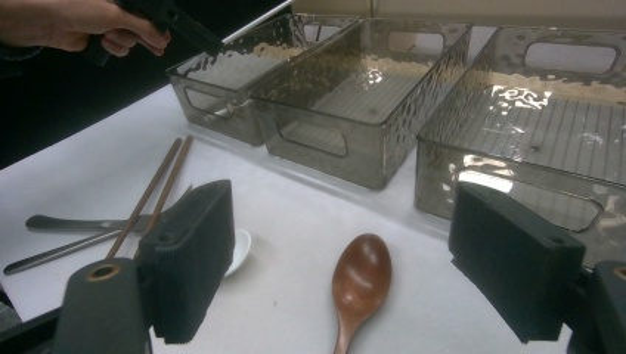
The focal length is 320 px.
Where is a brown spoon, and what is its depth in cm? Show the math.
Location: (359, 283)
Edges: (332, 293), (387, 293)
Span in pixels = 387 - 332 = 55 px
Real span ≈ 3.8 cm
Depth = focal length * real span / span in pixels = 320 * 3.8 / 55 = 22.1 cm
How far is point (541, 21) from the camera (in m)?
0.63
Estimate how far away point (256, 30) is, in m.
0.52
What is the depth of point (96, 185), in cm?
38.6
